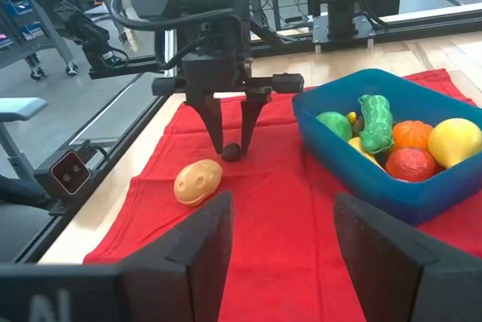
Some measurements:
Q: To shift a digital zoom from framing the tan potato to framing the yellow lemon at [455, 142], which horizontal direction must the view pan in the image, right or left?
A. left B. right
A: B
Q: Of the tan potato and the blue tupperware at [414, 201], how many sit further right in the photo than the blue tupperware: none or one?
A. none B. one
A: A
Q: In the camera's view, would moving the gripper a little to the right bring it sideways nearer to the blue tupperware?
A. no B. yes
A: B
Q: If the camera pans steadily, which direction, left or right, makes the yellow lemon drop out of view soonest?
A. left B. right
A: A
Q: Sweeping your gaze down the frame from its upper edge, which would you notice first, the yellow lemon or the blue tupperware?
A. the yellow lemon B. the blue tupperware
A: A
